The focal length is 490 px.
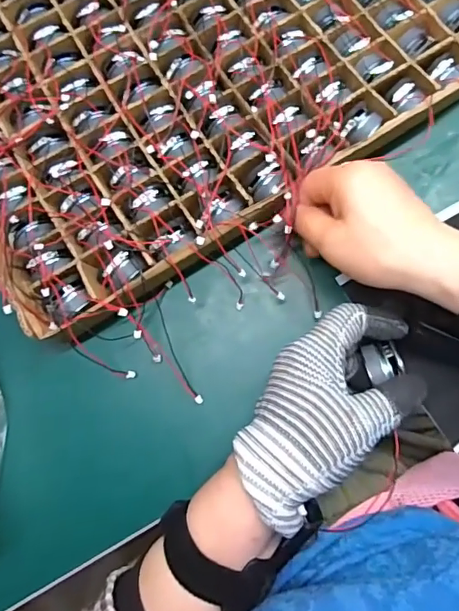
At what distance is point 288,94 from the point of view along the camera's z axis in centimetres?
33.9

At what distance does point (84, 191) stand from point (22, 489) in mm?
212

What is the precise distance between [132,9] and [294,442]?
0.333 meters

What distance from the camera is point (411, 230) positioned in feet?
0.898

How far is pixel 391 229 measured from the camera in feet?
0.897

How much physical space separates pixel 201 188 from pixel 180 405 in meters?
0.153

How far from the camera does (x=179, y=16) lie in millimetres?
357

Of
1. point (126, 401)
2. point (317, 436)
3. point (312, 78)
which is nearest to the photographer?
point (317, 436)

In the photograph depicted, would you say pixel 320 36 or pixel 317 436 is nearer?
pixel 317 436

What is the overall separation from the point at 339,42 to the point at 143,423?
31.7 cm

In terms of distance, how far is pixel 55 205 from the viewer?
35.8 centimetres

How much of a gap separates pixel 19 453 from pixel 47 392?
0.044m

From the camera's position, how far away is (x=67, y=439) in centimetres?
37.9

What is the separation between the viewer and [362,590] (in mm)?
278

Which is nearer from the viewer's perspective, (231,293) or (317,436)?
(317,436)

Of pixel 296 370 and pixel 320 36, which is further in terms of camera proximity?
pixel 320 36

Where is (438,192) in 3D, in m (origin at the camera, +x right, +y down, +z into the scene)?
(0.163, -0.088, 0.366)

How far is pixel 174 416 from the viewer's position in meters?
0.368

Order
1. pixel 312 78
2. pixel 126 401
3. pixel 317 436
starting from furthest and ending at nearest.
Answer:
1. pixel 126 401
2. pixel 312 78
3. pixel 317 436

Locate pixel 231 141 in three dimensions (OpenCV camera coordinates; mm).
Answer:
(2, -118, 340)

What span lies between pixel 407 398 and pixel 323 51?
9.89 inches

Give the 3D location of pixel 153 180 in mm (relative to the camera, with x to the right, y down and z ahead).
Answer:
(-54, -91, 346)

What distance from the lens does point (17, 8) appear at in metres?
0.374
